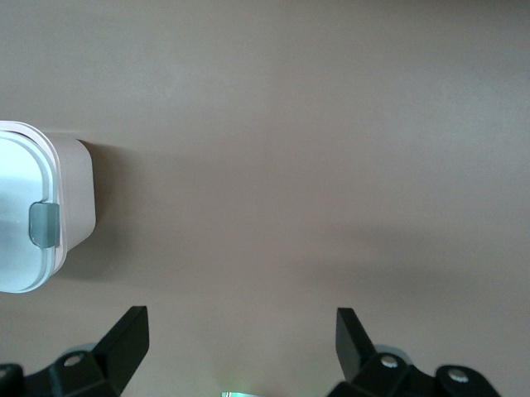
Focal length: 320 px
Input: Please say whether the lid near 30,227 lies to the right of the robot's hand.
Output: No.
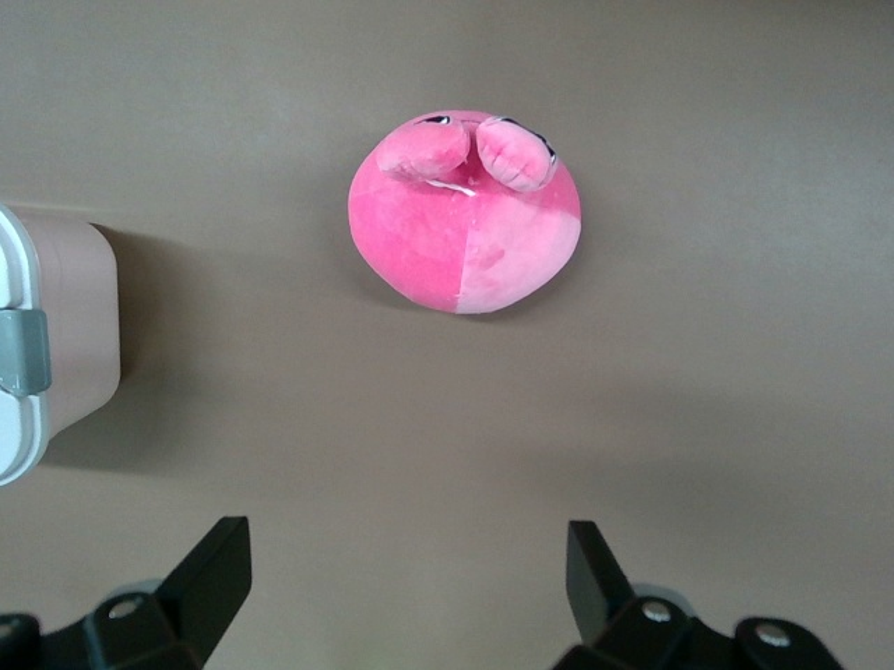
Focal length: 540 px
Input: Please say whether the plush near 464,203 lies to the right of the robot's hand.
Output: Yes.
